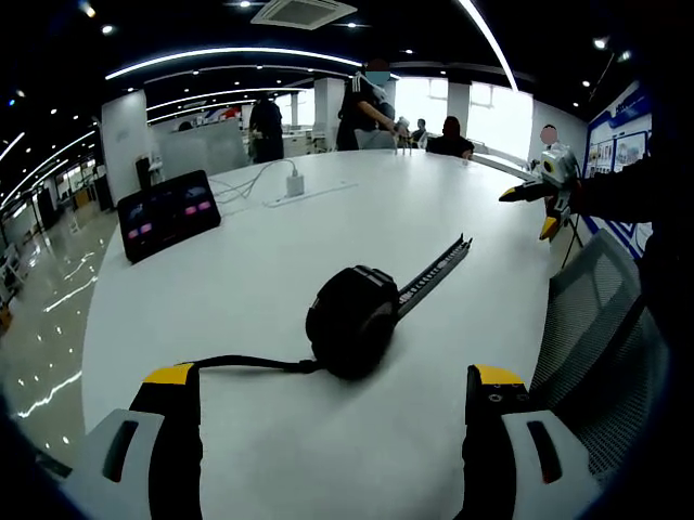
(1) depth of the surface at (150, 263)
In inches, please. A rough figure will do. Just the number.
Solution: 13
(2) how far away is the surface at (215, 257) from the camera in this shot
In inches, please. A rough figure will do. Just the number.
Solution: 14
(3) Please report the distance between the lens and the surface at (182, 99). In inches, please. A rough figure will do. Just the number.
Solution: 144
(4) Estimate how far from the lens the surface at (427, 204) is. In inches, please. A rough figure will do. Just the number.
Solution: 23
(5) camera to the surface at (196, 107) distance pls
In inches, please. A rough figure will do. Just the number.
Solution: 168
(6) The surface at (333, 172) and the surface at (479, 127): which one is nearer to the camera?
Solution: surface at (333, 172)
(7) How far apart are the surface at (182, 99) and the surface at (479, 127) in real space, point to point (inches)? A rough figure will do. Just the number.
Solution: 292
